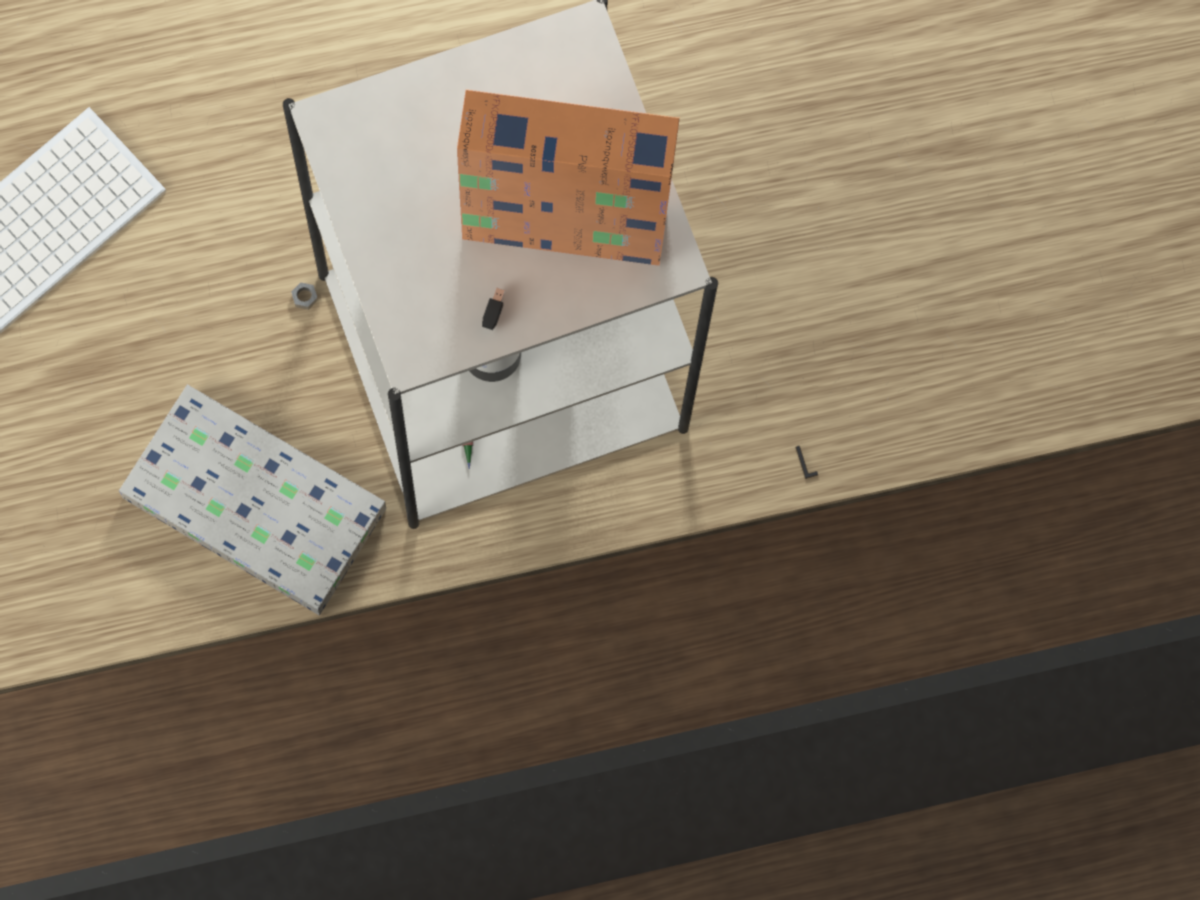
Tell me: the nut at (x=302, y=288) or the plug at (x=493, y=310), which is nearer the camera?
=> plug
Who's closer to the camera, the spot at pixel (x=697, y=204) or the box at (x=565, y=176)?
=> box at (x=565, y=176)
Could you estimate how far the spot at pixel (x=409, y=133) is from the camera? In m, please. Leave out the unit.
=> 3.32
